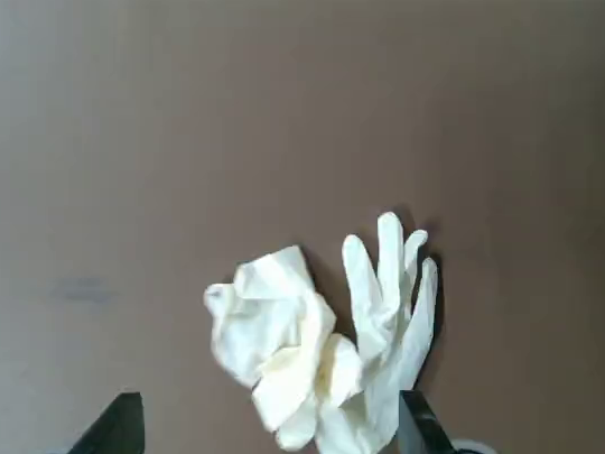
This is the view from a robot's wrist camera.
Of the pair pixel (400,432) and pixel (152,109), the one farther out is pixel (152,109).
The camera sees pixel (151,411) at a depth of 0.319 m.
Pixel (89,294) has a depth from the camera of 0.322 m.
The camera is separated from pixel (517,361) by 0.334 m.
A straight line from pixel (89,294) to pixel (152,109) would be 0.149 m long.
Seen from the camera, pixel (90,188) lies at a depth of 0.328 m.
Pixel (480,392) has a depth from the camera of 0.332 m.
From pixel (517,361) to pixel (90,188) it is 0.355 m.
